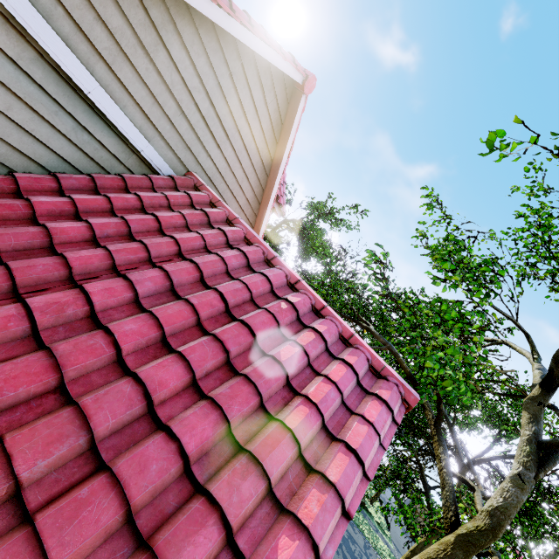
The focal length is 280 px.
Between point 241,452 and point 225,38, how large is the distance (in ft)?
17.5

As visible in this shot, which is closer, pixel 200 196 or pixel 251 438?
pixel 251 438

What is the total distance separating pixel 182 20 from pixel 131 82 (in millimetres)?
1018

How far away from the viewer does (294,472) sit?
2.47m

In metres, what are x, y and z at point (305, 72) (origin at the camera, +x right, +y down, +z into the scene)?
(0.49, -3.91, 5.30)

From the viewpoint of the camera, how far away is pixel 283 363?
3084mm

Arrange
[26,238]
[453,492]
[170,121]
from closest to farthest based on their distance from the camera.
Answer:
[26,238] → [170,121] → [453,492]

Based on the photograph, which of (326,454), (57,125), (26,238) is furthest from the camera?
(57,125)

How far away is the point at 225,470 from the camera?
7.29 ft

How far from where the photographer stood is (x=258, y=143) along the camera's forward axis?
6.04 m

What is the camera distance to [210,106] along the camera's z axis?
4684 mm

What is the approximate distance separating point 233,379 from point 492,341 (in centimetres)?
1071

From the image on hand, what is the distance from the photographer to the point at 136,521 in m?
1.84

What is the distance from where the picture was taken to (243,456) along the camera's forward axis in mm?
2340

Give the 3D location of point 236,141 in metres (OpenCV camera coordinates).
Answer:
(-0.86, -2.76, 5.57)

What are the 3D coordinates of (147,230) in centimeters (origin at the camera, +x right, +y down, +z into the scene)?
(-180, -67, 379)

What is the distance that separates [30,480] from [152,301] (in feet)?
5.48

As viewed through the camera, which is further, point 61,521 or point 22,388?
point 22,388

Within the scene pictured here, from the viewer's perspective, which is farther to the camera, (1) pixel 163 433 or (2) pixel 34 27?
(2) pixel 34 27

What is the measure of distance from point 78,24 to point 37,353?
11.3ft

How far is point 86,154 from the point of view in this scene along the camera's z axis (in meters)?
3.94

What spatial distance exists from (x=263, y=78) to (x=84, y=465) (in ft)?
19.2

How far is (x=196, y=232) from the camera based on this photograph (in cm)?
414
